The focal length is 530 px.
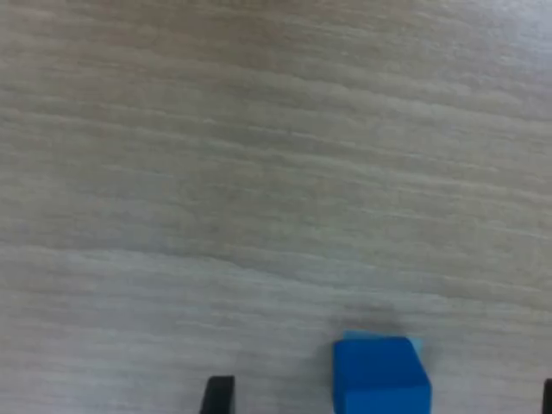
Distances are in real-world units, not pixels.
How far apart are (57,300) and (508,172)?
14.6cm

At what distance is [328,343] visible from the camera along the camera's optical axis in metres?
0.178

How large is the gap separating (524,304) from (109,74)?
14.8 centimetres

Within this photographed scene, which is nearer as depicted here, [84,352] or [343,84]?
[343,84]

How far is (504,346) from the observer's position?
0.592ft

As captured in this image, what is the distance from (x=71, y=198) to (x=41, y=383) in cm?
6.7

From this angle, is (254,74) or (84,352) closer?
(254,74)

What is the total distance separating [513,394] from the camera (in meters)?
0.187

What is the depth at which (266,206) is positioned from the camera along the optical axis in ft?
0.530

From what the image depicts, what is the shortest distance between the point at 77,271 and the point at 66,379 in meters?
0.040

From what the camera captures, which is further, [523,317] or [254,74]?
[523,317]

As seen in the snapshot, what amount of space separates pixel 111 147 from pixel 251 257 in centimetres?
5.4

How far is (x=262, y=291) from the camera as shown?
17.1 centimetres

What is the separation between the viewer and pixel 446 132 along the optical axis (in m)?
0.156

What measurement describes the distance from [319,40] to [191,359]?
11.0 centimetres

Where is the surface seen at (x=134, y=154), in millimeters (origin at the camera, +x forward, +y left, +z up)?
(155, 41, 16)

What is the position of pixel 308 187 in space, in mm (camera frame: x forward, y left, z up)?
(160, -10, 6)

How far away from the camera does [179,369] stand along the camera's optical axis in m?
0.179

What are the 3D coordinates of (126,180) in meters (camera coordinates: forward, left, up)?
(0.157, 0.044, 0.008)

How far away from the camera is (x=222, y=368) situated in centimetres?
17.9

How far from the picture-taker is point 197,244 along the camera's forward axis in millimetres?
165
